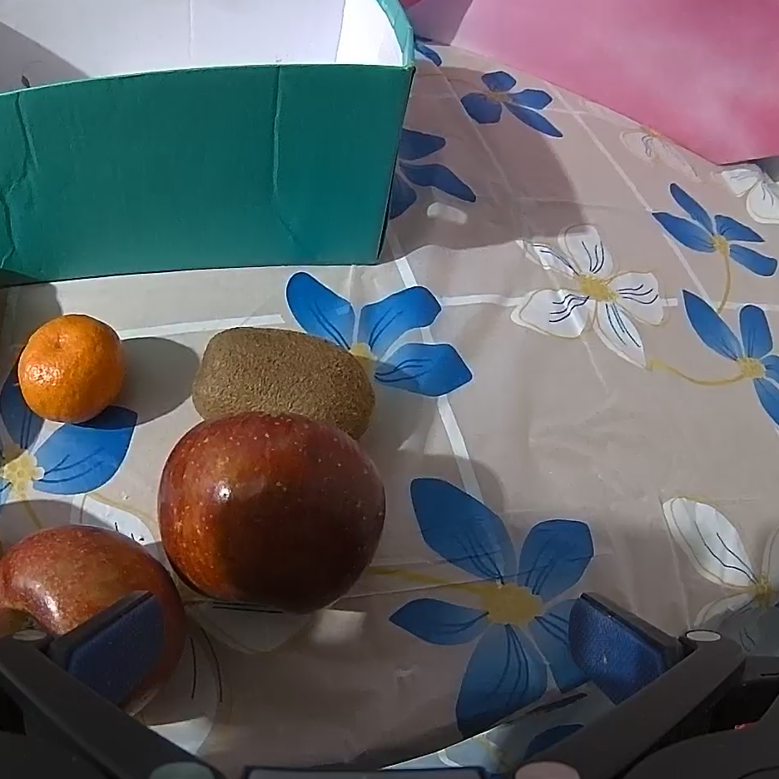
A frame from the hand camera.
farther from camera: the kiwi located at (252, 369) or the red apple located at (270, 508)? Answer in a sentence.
Comparing the red apple located at (270, 508) and the kiwi located at (252, 369), the more distant object is the kiwi.
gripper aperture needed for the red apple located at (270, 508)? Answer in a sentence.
The width across the red apple located at (270, 508) works out to 0.067 m.
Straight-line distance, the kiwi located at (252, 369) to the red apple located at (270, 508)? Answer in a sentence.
Between the kiwi located at (252, 369) and the red apple located at (270, 508), the distance is 0.072 m.
